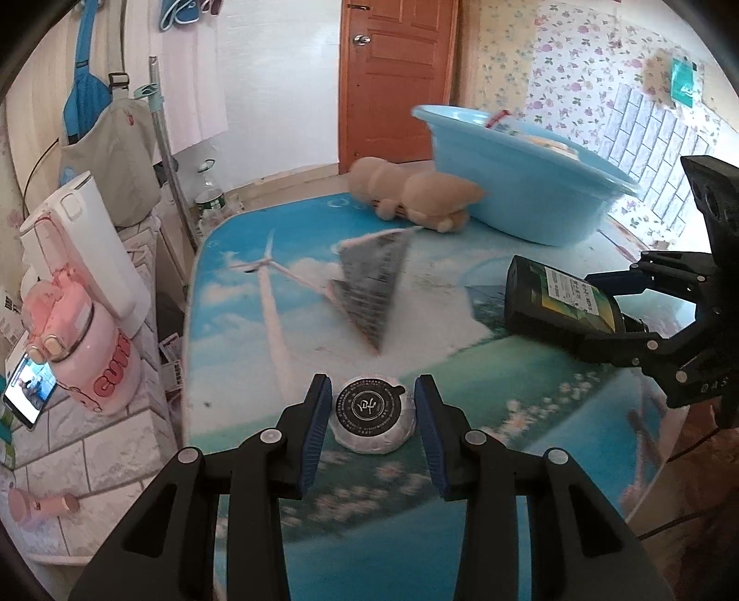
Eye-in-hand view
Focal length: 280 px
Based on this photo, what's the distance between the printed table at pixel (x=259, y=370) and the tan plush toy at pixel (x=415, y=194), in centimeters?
16.1 centimeters.

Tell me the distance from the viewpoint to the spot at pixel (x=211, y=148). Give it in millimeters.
1013 millimeters.

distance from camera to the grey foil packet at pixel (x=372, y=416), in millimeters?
109 millimeters.

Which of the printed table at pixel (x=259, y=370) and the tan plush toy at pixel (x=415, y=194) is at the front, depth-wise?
The printed table.

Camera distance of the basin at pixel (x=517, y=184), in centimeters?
17.3 centimeters.

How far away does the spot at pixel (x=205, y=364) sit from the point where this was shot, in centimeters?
13.1 centimeters.

